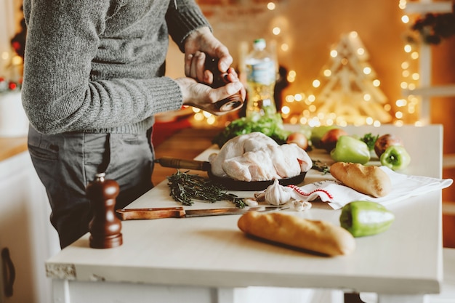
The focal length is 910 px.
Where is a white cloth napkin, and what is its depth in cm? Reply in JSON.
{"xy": [350, 195], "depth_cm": 211.1}
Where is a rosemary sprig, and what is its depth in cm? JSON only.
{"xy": [198, 190], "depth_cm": 219.9}
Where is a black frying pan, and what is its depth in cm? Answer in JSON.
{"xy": [226, 180], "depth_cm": 223.0}
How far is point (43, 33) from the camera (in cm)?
193.0
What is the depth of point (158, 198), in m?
2.20
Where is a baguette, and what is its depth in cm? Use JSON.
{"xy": [299, 232], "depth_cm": 181.0}
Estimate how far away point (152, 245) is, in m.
1.88
